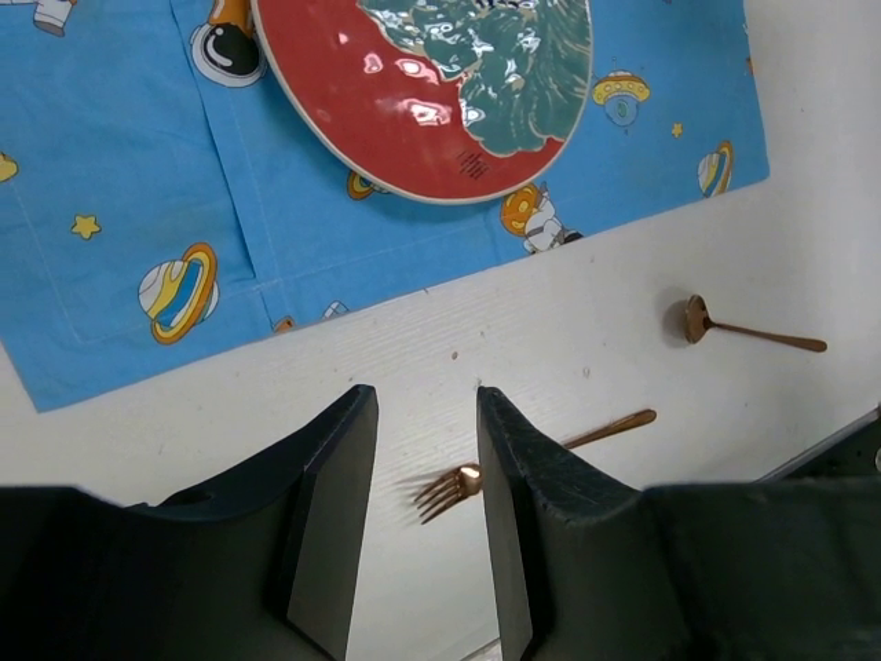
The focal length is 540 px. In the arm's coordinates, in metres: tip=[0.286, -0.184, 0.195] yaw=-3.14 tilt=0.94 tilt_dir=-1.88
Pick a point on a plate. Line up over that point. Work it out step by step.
Plate: pixel (450, 102)
Where the gripper would land: (313, 360)
Error right in the image: about 0.081 m
Error up in the image: about 0.158 m
Image right, in the arm's axes = (cos(yaw), sin(yaw)) = (cos(-3.14), sin(-3.14)) = (-1.000, -0.002)
Image up, in the arm's axes = (-sin(yaw), cos(yaw)) = (0.002, -1.000)
Move = error right * image right + error up * image up = 0.081 * (-1.000, -0.002) + 0.158 * (0.002, -1.000) = (-0.081, -0.158) m
Target = tip + move = (0.286, -0.184) + (-0.081, -0.158) = (0.205, -0.342) m
Distance to move = sqrt((-0.081)^2 + (-0.158)^2) = 0.178 m
Already lined up (within 0.02 m)? 0.178 >= 0.02, so no
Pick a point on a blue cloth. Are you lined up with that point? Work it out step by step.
Blue cloth: pixel (182, 223)
Where the gripper would land: (313, 360)
Error right in the image: about -0.070 m
Error up in the image: about 0.075 m
Image right, in the arm's axes = (cos(yaw), sin(yaw)) = (cos(-3.14), sin(-3.14)) = (-1.000, -0.002)
Image up, in the arm's axes = (-sin(yaw), cos(yaw)) = (0.002, -1.000)
Move = error right * image right + error up * image up = -0.070 * (-1.000, -0.002) + 0.075 * (0.002, -1.000) = (0.070, -0.075) m
Target = tip + move = (0.286, -0.184) + (0.070, -0.075) = (0.356, -0.259) m
Distance to move = sqrt(0.070^2 + (-0.075)^2) = 0.103 m
Lined up (within 0.02 m)? 0.103 >= 0.02, so no
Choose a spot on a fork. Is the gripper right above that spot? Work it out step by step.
Fork: pixel (460, 482)
Where the gripper would land: (313, 360)
Error right in the image: about 0.099 m
Error up in the image: about -0.086 m
Image right, in the arm's axes = (cos(yaw), sin(yaw)) = (cos(-3.14), sin(-3.14)) = (-1.000, -0.002)
Image up, in the arm's axes = (-sin(yaw), cos(yaw)) = (0.002, -1.000)
Move = error right * image right + error up * image up = 0.099 * (-1.000, -0.002) + (-0.086) * (0.002, -1.000) = (-0.099, 0.086) m
Target = tip + move = (0.286, -0.184) + (-0.099, 0.086) = (0.187, -0.098) m
Distance to move = sqrt((-0.099)^2 + 0.086^2) = 0.131 m
Lined up (within 0.02 m)? 0.131 >= 0.02, so no
